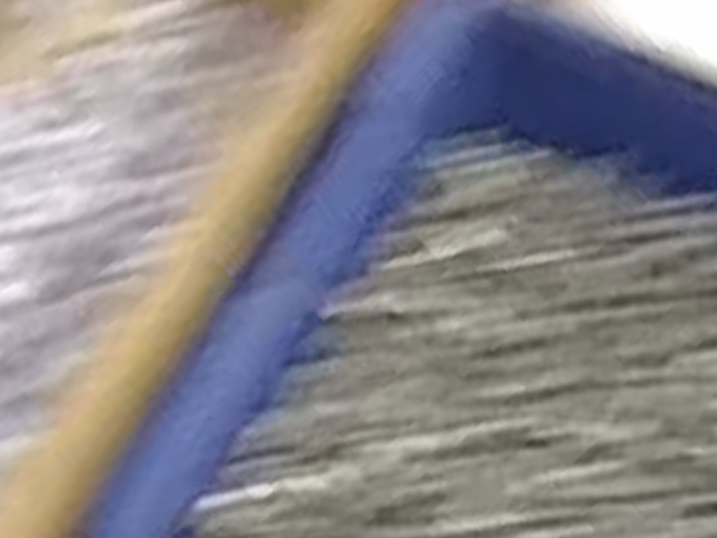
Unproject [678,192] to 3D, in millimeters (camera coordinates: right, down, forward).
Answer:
(60, -14, 325)

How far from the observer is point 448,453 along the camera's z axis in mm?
309

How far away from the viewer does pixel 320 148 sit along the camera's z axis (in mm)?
309

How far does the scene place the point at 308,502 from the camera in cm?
29.6

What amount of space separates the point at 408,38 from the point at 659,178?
2.14 inches

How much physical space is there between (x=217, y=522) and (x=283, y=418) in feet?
0.080

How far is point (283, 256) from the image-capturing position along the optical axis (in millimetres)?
294

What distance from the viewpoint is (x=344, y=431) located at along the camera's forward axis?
304mm

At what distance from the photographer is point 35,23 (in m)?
0.381

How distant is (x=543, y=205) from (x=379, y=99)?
3.9 centimetres

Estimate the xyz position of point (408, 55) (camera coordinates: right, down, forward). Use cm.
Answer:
(0.9, -3.9, 31.7)

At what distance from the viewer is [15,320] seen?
332mm

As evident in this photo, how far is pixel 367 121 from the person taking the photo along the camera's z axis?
0.311 m

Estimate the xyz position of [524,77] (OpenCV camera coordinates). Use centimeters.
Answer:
(3.1, -3.6, 32.1)

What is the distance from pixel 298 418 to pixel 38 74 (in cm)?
11.4

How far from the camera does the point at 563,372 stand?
1.051ft
